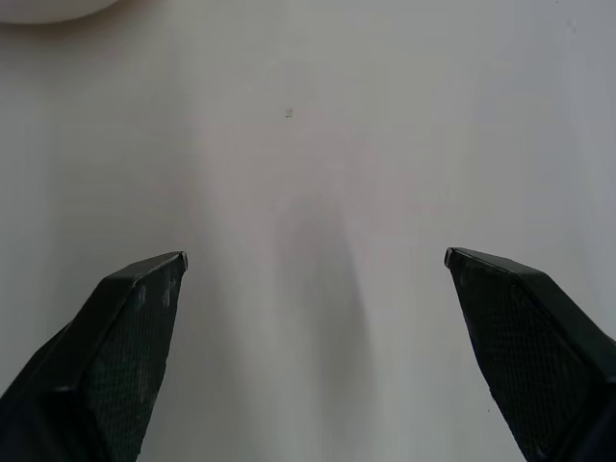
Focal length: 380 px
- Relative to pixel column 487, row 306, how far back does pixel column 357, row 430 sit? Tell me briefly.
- Something like 2.1 inches.
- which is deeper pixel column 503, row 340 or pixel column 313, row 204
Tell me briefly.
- Pixel column 313, row 204.
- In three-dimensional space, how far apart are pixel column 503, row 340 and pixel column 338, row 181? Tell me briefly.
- It comes to 3.7 inches.
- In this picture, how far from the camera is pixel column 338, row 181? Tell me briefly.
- Approximately 6.1 inches.
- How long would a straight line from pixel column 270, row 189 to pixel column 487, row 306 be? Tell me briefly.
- Straight line: 3.6 inches.
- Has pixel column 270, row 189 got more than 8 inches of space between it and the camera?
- No.
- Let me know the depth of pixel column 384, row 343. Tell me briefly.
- I'd estimate 5.6 inches.
